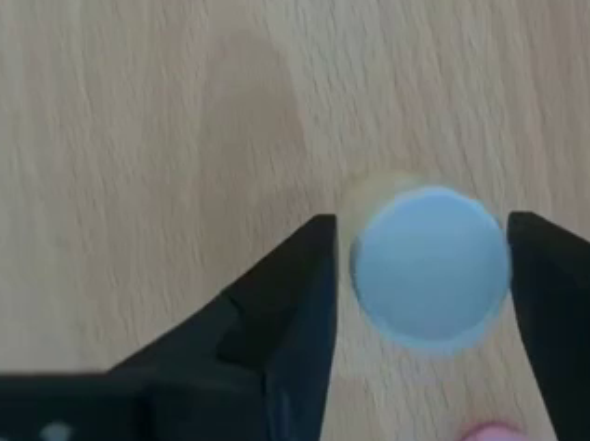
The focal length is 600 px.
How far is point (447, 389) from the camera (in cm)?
16.3
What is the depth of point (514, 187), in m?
0.164
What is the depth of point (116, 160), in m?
0.152
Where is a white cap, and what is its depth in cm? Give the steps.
Pixel: (429, 246)
Endpoints: (365, 223), (498, 312)
Size in pixels = √((498 − 365)² + (312 − 223)²) = 160 px
Physical size ≈ 2.6 cm
Depth = focal length × physical size / size in pixels = 600 × 2.6 / 160 = 9.8 cm
